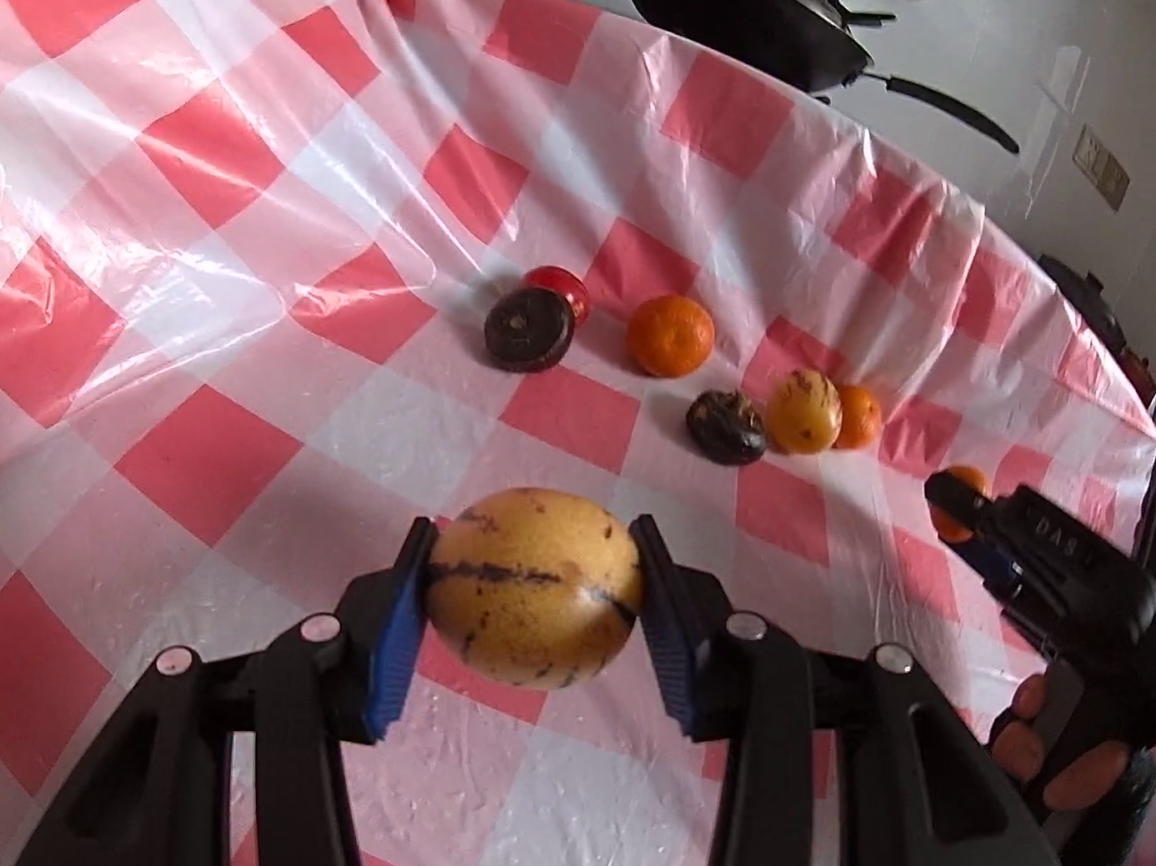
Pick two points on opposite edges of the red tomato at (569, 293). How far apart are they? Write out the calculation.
Actual size: about 3.5 cm
Opposite edges: (535, 268), (589, 308)
Apparent size = sqrt((589 - 535)^2 + (308 - 268)^2) = 67 px
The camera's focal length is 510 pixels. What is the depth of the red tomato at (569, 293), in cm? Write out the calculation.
Depth = focal length * actual size / apparent size = 510 * 3.5 / 67 = 26.6 cm
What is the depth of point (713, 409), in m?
0.236
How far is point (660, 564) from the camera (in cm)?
9.7
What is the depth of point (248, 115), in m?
0.170
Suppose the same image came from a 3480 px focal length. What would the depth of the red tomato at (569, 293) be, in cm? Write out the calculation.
Depth = focal length * actual size / apparent size = 3480 * 3.5 / 67 = 181.8 cm
